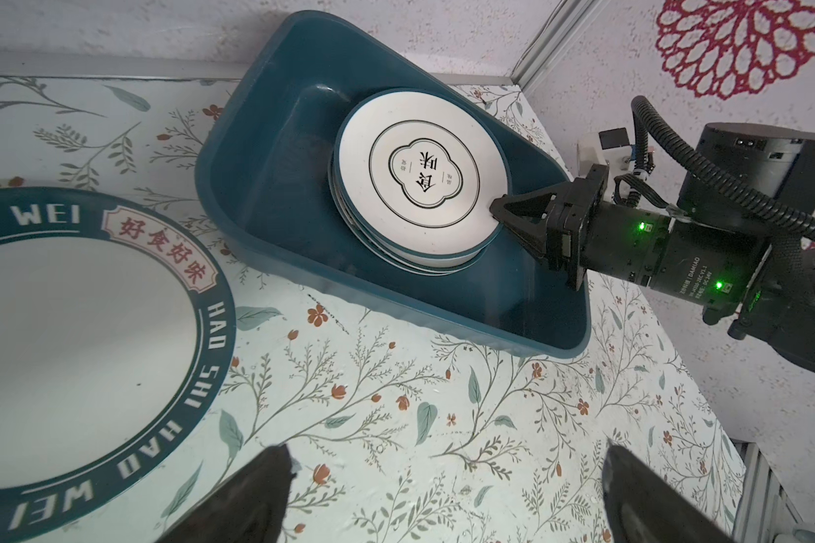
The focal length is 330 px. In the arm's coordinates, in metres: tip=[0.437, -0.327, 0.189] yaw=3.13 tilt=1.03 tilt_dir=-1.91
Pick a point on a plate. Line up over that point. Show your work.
Plate: pixel (119, 323)
Where the gripper would land: (317, 462)
Offset right in the picture ≈ -0.135 m
Offset up in the picture ≈ 0.075 m
Picture right, in the arm's axes = (cos(yaw), sin(yaw)) = (cos(3.13), sin(3.13)) = (-1.000, 0.012)
Picture up, in the arm's axes = (-sin(yaw), cos(yaw)) = (-0.012, -1.000)
Move = offset right × picture right + offset up × picture up = -0.135 × (-1.000, 0.012) + 0.075 × (-0.012, -1.000) = (0.134, -0.077) m
New position = tip + move = (0.437, -0.327) + (0.134, -0.077) = (0.571, -0.404) m
Length of the move = √(0.134² + (-0.077)²) = 0.155 m
Lined up before the move (within 0.02 m)? 0.155 ≥ 0.02, so no
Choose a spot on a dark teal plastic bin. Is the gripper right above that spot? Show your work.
Dark teal plastic bin: pixel (507, 305)
Where the gripper would land: (317, 462)
Offset right in the picture ≈ 0.185 m
Offset up in the picture ≈ 0.149 m
Picture right, in the arm's axes = (cos(yaw), sin(yaw)) = (cos(3.13), sin(3.13)) = (-1.000, 0.012)
Picture up, in the arm's axes = (-sin(yaw), cos(yaw)) = (-0.012, -1.000)
Move = offset right × picture right + offset up × picture up = 0.185 × (-1.000, 0.012) + 0.149 × (-0.012, -1.000) = (-0.187, -0.147) m
New position = tip + move = (0.437, -0.327) + (-0.187, -0.147) = (0.250, -0.474) m
Length of the move = √((-0.187)² + (-0.147)²) = 0.238 m
Lined up (within 0.02 m)? 0.238 ≥ 0.02, so no
